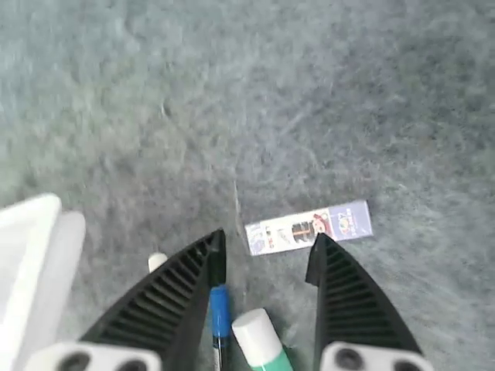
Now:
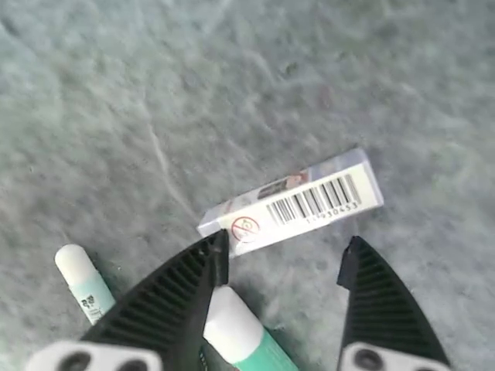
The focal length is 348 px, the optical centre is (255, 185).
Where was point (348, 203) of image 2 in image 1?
moved
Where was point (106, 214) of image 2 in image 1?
[189, 236]
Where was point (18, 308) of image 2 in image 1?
[103, 299]
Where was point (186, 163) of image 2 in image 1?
[251, 210]
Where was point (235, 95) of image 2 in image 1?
[291, 171]
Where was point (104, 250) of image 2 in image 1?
hidden
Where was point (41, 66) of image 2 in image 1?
[177, 137]
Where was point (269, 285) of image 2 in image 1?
[292, 313]
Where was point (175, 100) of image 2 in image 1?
[253, 168]
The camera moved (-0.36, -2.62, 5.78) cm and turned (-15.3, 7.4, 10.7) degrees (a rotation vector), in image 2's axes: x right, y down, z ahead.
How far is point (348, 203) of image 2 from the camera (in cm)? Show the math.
Match in image 1: it moved, so can't triangulate
Depth: about 11.3 cm
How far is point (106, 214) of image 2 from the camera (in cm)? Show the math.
Match in image 1: (189, 236)
Lens distortion: small
With the camera's turn undone = (189, 236) rotated by (15.3, -7.4, -10.7) degrees = (144, 159)
Shift in y = 159 - 214 = -55 px
Pixels from centre = 159 - 185 = -26 px
Depth = (focal length * move down - pixels from centre * move ahead) / shift = (348 * (-2.62) - (-26) * 5.78) / (-55) = (-911.76 - (-150.28)) / (-55) = -761.48 / (-55) = 13.8 cm
